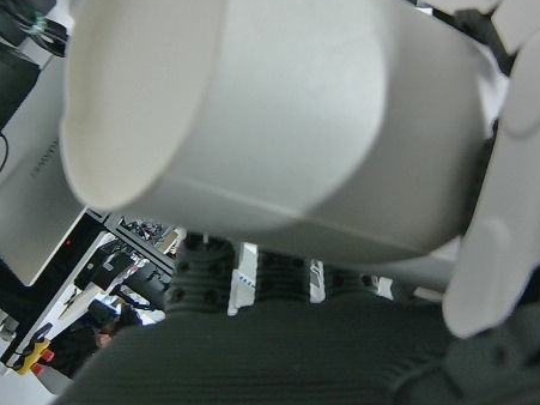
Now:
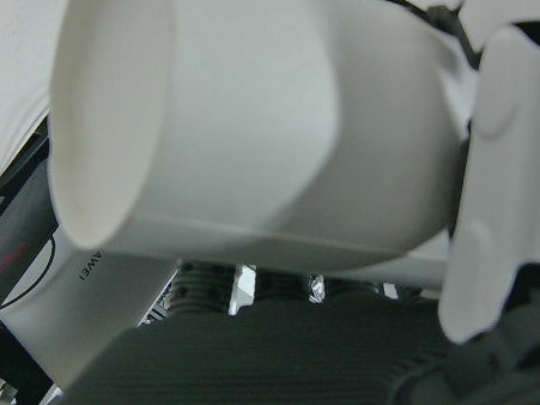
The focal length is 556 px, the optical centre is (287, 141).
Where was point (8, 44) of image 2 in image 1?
out of view
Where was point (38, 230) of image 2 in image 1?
out of view
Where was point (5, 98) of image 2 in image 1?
out of view
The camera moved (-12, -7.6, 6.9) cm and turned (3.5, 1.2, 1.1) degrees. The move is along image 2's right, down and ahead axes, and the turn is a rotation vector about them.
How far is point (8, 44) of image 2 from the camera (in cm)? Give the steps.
Match in image 1: out of view, so can't triangulate
Estimated depth: about 32.8 cm
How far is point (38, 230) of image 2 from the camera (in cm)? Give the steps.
Match in image 1: out of view, so can't triangulate
Estimated depth: about 63.8 cm
